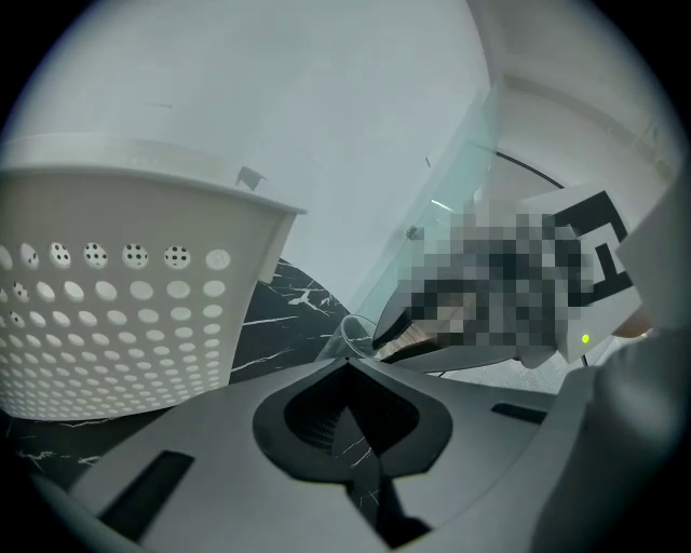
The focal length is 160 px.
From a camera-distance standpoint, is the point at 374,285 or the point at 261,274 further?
the point at 374,285

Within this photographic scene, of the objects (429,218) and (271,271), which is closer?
(271,271)

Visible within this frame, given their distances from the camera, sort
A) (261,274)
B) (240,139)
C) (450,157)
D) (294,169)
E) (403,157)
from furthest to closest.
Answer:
(450,157) → (403,157) → (294,169) → (240,139) → (261,274)

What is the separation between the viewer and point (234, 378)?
0.547 feet

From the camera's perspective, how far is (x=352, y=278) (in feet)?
3.266

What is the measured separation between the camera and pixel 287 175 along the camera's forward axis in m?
0.448

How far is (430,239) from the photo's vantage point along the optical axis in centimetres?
104.5

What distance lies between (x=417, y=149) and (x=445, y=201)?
597mm

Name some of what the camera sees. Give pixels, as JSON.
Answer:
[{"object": "cup", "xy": [352, 331]}]

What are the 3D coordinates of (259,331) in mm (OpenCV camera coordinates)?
(-143, 91, 248)

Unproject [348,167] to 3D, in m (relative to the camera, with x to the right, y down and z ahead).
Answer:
(0.012, -0.415, 0.549)

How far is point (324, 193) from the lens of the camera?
56.5cm

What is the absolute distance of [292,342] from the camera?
267 mm

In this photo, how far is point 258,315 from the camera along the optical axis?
0.892 ft

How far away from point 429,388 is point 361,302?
1135 mm

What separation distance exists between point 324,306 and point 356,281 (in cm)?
65.3

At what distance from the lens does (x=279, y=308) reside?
12.43 inches

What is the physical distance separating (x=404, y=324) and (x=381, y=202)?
76.8cm
